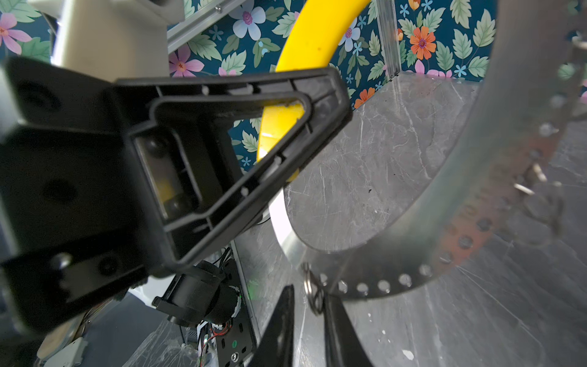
- How far into the scene is pixel (97, 273), counting from the camera?
- 6.1 centimeters
- What's the range from the camera to pixel (114, 338)?
- 50.1 centimeters
- What is the true 3D distance from pixel (114, 338) to pixel (145, 98)?
- 71.6 centimeters
- camera to pixel (295, 68) distance pls
- 7.4 centimeters
- How far from the camera would you say pixel (522, 174) is?
- 6.0 centimeters
- Camera-wise, pixel (372, 336) or pixel (145, 98), which is closer?
- pixel (145, 98)
